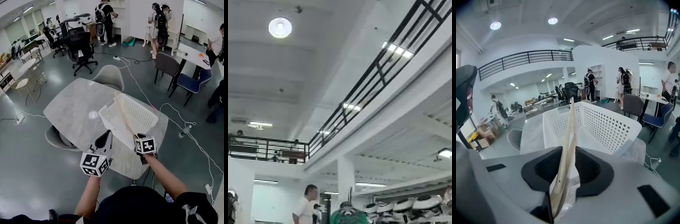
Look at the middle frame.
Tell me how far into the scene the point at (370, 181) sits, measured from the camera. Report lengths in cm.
612.2 centimetres
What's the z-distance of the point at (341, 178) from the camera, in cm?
326.5 centimetres
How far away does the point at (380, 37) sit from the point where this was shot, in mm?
5453 millimetres
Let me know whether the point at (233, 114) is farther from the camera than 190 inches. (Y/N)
Y
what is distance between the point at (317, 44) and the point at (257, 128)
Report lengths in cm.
546.4 centimetres
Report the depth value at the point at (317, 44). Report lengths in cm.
547.5 centimetres
